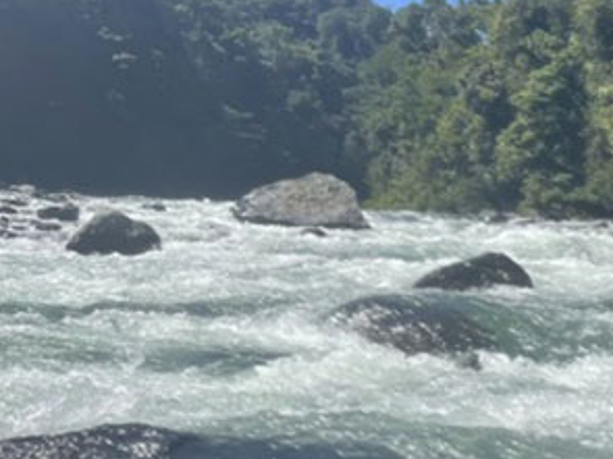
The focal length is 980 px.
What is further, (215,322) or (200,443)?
(215,322)

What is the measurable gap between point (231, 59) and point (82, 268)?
139 ft

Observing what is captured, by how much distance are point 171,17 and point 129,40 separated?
15.9 feet

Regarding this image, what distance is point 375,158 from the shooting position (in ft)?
125

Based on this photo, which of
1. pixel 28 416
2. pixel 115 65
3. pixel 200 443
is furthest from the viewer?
pixel 115 65

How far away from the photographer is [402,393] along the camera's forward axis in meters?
4.77

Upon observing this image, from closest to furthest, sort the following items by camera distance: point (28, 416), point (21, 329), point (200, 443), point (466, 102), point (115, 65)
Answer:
point (200, 443), point (28, 416), point (21, 329), point (466, 102), point (115, 65)

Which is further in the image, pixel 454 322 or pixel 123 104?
pixel 123 104

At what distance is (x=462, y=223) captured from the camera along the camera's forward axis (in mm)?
18791

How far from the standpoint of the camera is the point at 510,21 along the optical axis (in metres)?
27.9

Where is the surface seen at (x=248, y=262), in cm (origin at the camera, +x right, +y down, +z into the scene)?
(-61, 36, 1053)

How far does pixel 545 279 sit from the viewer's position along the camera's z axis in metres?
9.38

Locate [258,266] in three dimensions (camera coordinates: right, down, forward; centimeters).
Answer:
(-48, 39, 1015)

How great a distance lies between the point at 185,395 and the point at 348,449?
1.34m

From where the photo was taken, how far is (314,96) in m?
52.7

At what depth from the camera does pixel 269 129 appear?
49001 mm

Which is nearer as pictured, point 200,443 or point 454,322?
point 200,443

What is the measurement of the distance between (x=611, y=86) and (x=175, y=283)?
15.4 m

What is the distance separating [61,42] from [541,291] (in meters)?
36.9

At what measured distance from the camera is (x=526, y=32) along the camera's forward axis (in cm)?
2763

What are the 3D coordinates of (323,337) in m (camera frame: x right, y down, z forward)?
(0.11, 0.68, 6.15)

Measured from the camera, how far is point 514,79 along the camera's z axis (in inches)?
1057

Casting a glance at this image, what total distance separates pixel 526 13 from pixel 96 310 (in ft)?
75.0
